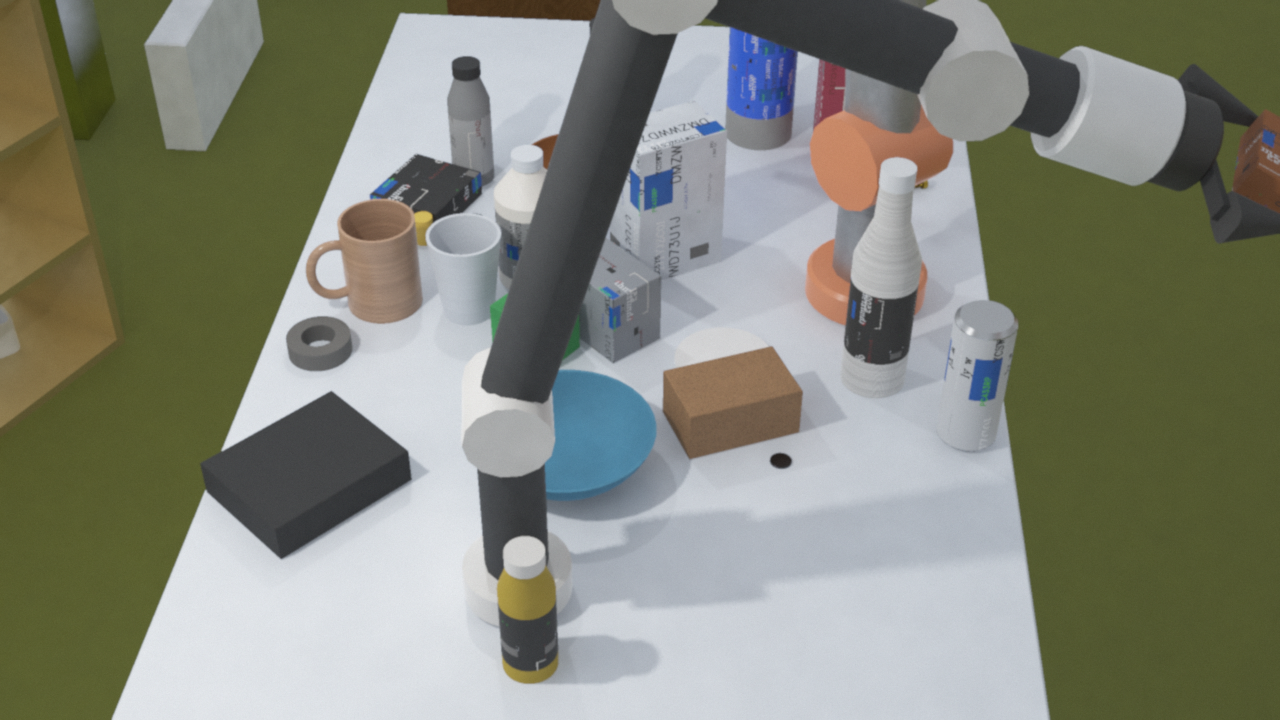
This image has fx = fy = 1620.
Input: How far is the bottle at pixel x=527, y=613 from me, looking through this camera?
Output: Maybe 1.17 m.
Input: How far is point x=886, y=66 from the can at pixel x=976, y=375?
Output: Close to 0.43 m.
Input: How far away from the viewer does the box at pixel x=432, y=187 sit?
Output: It's 1.69 m away.
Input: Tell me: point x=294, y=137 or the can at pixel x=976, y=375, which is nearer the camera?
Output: Should be the can at pixel x=976, y=375.
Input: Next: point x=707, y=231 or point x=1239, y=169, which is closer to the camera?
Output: Going with point x=1239, y=169.
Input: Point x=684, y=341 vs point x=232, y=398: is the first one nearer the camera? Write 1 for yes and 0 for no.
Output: 1
